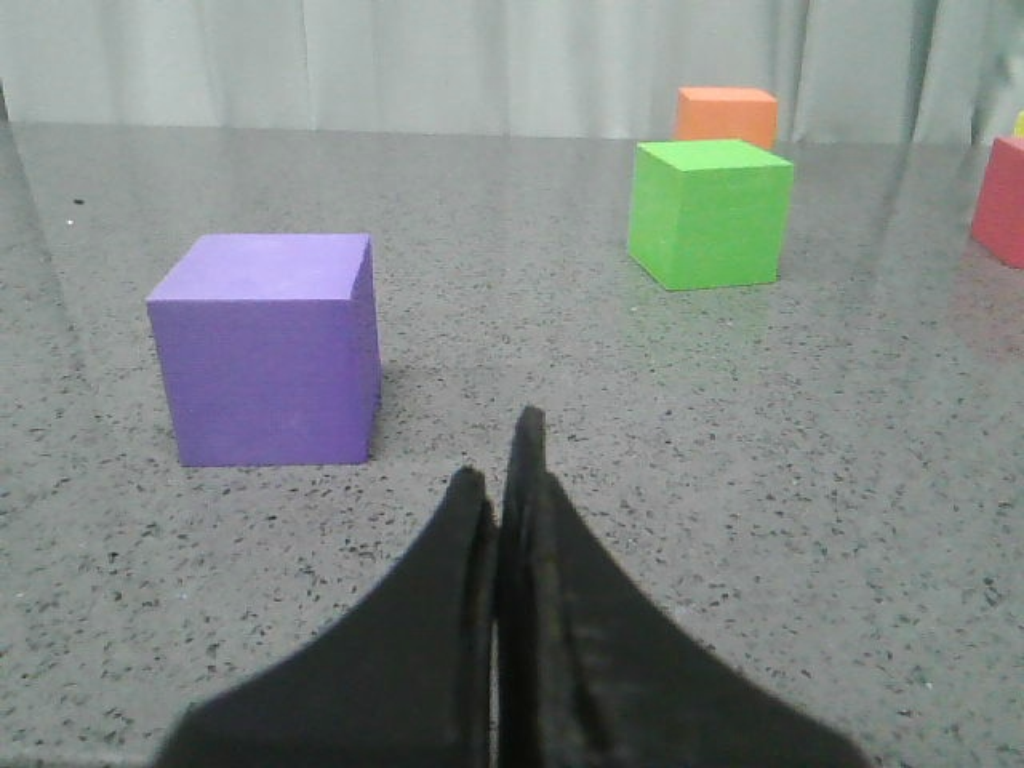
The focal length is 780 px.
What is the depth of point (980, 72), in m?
0.695
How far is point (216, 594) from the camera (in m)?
0.207
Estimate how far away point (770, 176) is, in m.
0.383
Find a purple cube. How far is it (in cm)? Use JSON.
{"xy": [264, 319], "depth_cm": 23.5}
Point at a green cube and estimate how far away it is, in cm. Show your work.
Position in the image: (709, 212)
Opposite edges: (631, 214), (786, 214)
Size in the image = 786 − 631 = 155 px
True size ≈ 8.0 cm
Distance from the camera = focal length × true size / size in the image = 780 × 8.0 / 155 = 40.3 cm
